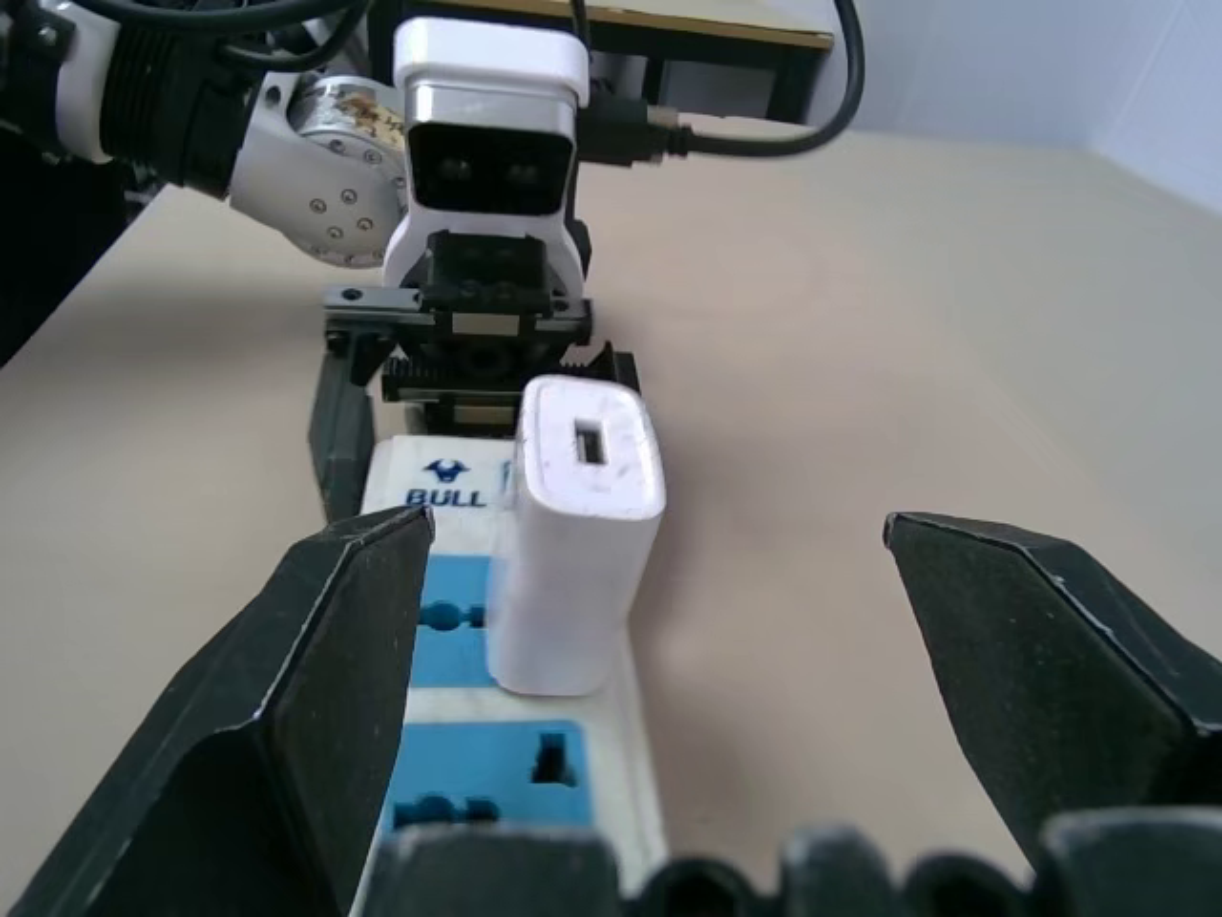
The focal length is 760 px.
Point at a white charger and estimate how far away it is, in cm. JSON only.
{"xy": [587, 488], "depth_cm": 13.6}
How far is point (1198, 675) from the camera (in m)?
0.060
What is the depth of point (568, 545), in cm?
13.5
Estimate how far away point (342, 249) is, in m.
0.281
